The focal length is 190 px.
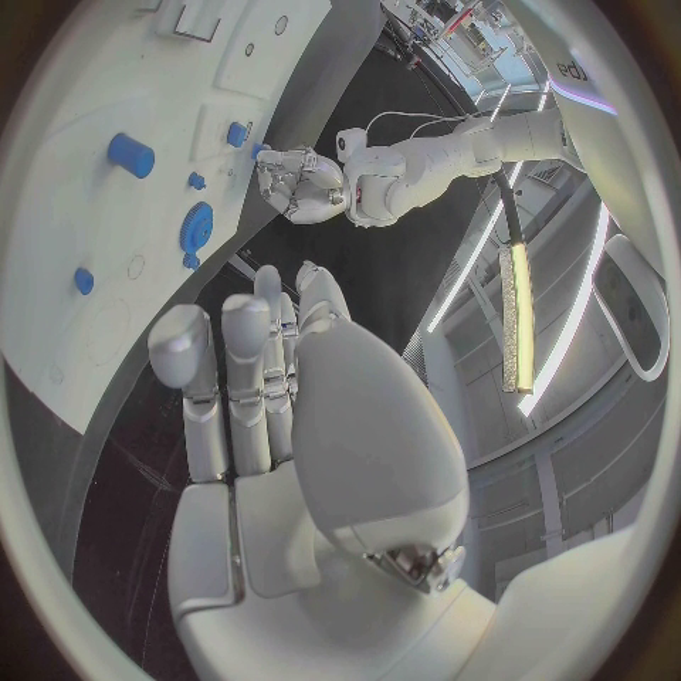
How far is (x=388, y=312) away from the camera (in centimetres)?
131.2

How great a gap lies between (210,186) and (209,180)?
0.011m

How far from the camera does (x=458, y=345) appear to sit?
2.770 meters

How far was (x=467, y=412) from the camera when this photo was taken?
249.9 cm

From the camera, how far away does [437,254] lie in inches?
46.90

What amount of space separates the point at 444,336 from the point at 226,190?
3.459 meters

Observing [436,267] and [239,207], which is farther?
[436,267]

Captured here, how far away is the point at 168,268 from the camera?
19.8 centimetres

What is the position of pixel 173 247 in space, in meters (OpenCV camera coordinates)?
(-0.213, -0.099, 0.190)

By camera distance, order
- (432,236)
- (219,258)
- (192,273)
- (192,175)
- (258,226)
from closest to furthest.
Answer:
(192,175)
(192,273)
(219,258)
(258,226)
(432,236)

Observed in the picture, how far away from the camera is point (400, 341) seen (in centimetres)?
142.9

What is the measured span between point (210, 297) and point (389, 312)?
3.641 feet

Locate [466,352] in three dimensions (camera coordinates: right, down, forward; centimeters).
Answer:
(213.9, 15.6, 265.4)

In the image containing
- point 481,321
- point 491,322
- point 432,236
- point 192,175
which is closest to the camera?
point 192,175

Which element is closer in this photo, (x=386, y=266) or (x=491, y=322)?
(x=386, y=266)

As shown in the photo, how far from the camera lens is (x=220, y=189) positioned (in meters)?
0.229

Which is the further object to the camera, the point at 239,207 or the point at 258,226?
the point at 258,226

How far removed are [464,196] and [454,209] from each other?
0.130m

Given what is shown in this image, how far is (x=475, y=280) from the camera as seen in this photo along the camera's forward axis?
2.256 meters

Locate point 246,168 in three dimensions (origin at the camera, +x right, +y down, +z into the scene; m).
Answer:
(-0.153, -0.242, 0.262)

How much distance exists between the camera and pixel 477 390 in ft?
8.394

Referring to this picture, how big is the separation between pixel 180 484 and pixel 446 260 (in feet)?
6.001

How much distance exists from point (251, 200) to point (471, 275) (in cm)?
300.9
